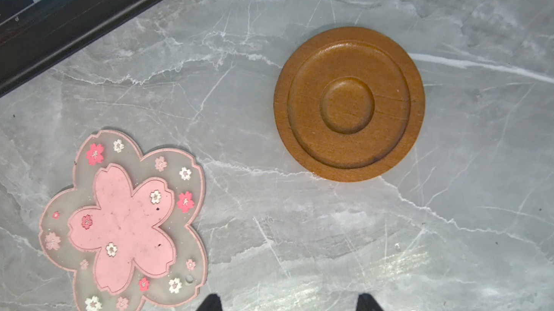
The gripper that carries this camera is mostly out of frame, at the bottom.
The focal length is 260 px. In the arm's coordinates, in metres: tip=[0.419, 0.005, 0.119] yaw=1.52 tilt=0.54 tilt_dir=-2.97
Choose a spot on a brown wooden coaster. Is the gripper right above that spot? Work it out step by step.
Brown wooden coaster: pixel (349, 104)
Going straight down, the gripper lands at: (304, 239)
Gap right in the picture: about 0.036 m
Gap up in the picture: about 0.098 m
Picture right, in the arm's axes = (cos(yaw), sin(yaw)) = (cos(1.52), sin(1.52)) = (0.051, 0.999)
Picture up, in the arm's axes = (-sin(yaw), cos(yaw)) = (-0.999, 0.051)
Move = gap right * picture right + gap up * picture up = 0.036 * (0.051, 0.999) + 0.098 * (-0.999, 0.051) = (-0.096, 0.041) m
Goal = tip + move = (0.419, 0.005) + (-0.096, 0.041) = (0.323, 0.046) m
Length of the move = sqrt((-0.096)^2 + 0.041^2) = 0.104 m
Lined up (within 0.02 m)? 0.104 >= 0.02, so no
